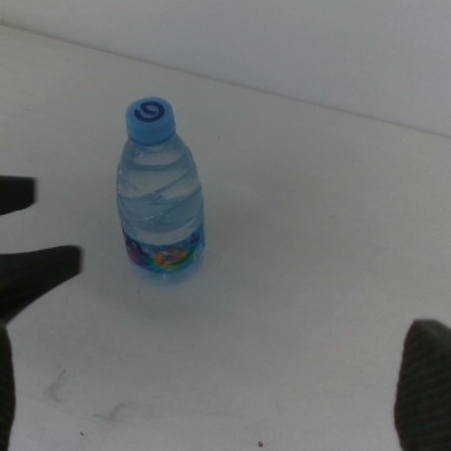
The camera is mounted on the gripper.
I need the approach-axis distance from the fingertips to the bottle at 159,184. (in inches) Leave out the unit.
12.1
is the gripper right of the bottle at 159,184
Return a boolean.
true
